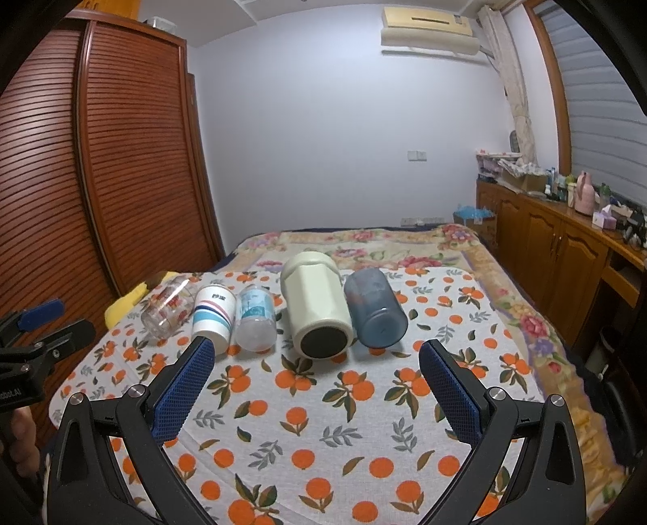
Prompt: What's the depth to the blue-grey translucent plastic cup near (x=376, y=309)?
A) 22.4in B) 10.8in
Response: B

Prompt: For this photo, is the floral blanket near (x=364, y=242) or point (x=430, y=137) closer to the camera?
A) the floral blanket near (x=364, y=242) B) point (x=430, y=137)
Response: A

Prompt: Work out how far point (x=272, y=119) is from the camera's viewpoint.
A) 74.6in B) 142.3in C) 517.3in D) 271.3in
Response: A

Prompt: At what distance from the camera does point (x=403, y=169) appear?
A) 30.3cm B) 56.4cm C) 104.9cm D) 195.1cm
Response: D

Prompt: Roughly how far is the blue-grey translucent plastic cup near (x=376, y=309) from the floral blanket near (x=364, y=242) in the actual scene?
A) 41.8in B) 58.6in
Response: A

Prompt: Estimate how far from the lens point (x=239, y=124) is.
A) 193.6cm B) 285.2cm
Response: A

